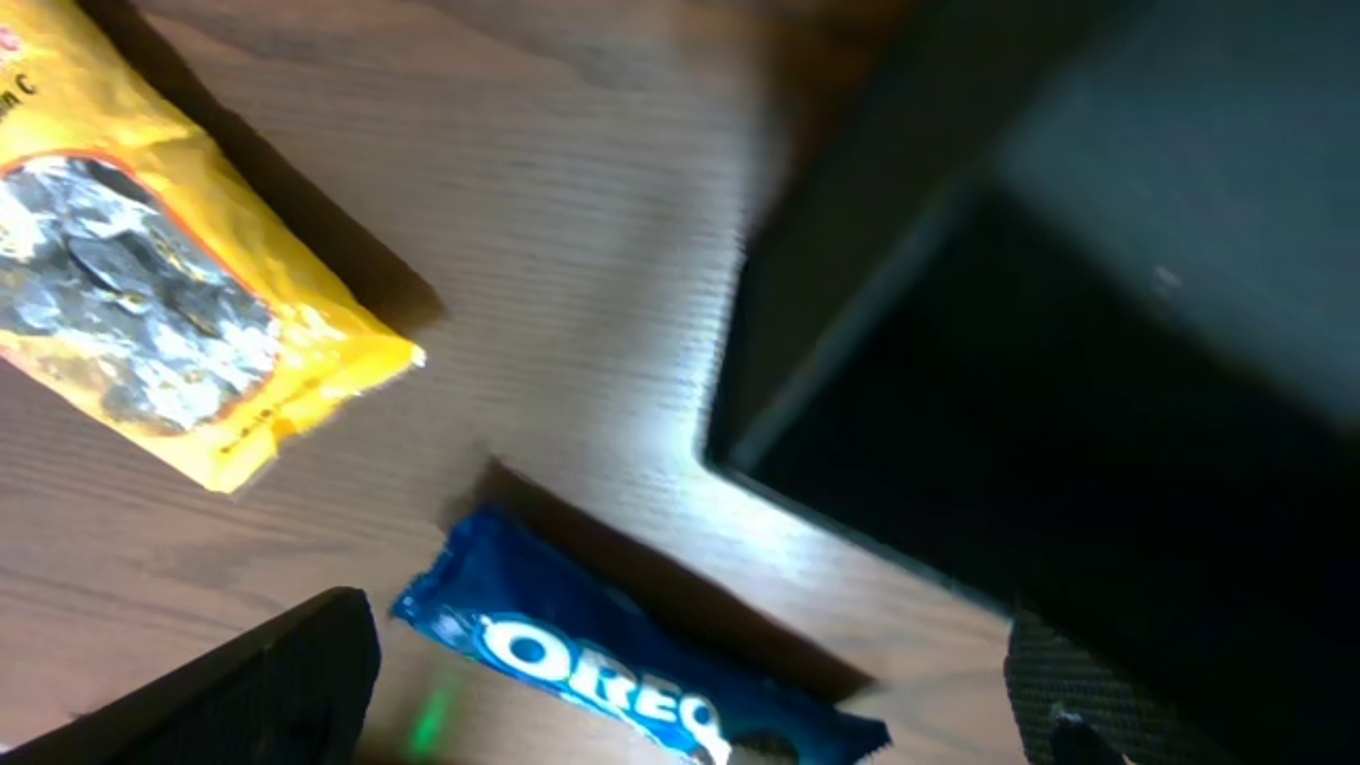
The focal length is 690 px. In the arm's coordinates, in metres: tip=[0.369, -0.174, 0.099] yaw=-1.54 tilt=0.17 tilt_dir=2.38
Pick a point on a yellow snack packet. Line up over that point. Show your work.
Yellow snack packet: at (181, 319)
Spot straight below the gripper: (732, 293)
Error right in the image ≈ -0.149 m
Error up in the image ≈ -0.007 m
Image right, in the arm's axes = (cos(yaw), sin(yaw)) = (cos(-1.54), sin(-1.54)) = (0.031, -1.000)
Image up, in the arm's axes = (-sin(yaw), cos(yaw)) = (1.000, 0.031)
Move = error right × image right + error up × image up = -0.149 × (0.031, -1.000) + (-0.007) × (1.000, 0.031) = (-0.012, 0.149) m
New position = tip + move = (0.369, -0.174) + (-0.012, 0.149) = (0.357, -0.025) m
Length of the move = √((-0.012)² + 0.149²) = 0.149 m
Lined up to begin with (within 0.02 m)? 0.149 ≥ 0.02, so no
